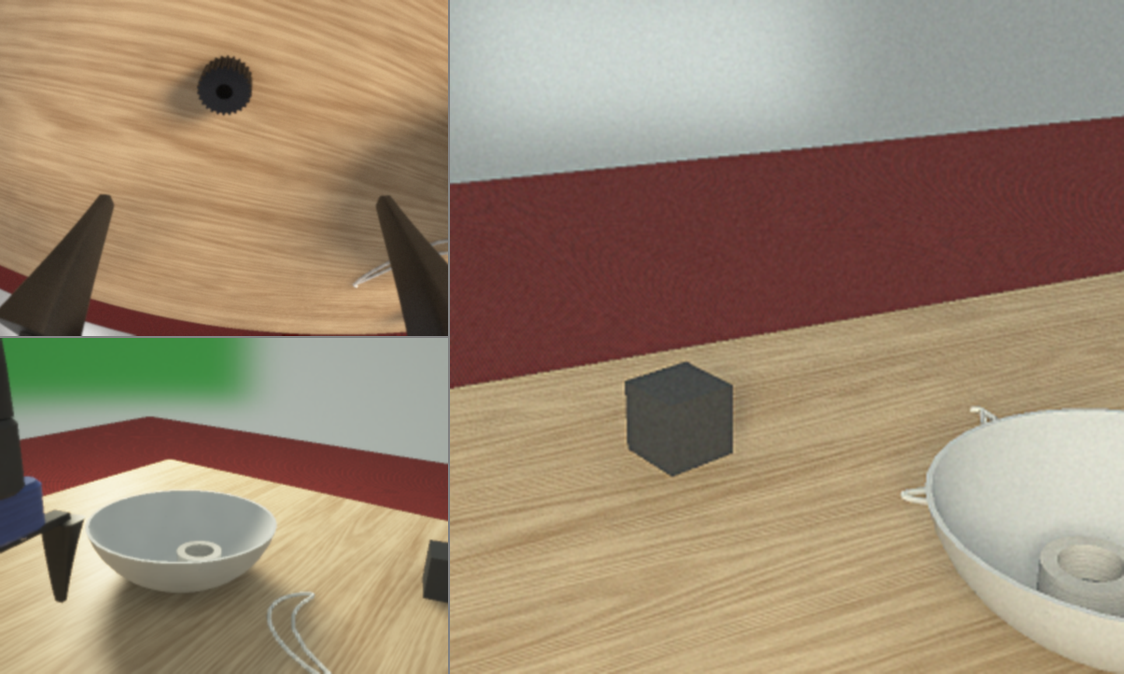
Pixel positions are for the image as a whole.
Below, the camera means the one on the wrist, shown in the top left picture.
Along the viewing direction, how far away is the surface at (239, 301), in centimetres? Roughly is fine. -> 32 cm
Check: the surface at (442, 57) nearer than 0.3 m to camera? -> Yep
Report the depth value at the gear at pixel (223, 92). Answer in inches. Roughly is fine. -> 6 in
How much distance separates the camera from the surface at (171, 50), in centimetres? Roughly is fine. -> 14 cm
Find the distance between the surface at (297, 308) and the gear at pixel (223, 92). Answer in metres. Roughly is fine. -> 0.29 m
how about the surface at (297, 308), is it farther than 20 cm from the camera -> Yep
